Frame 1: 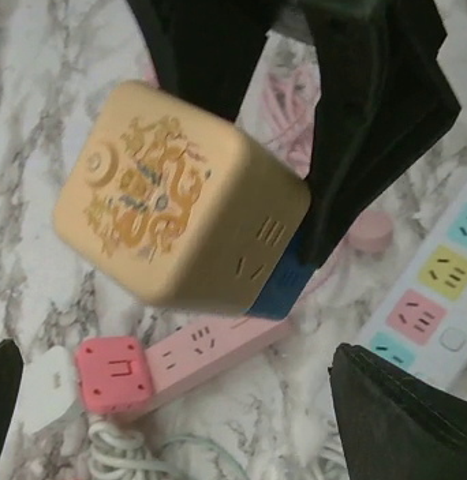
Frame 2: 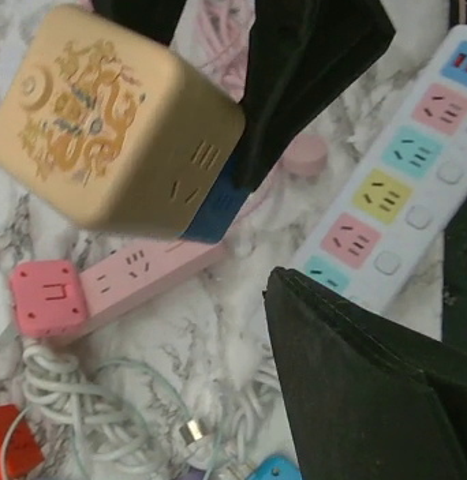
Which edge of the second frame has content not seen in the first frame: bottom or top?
bottom

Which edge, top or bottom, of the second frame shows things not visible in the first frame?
bottom

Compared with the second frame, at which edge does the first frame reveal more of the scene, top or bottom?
top

